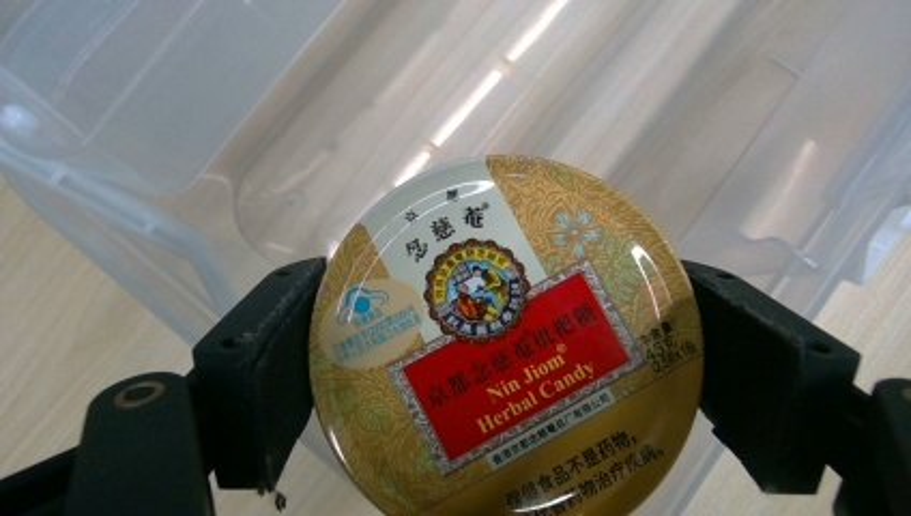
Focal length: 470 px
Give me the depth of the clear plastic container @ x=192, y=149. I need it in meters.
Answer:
0.217 m
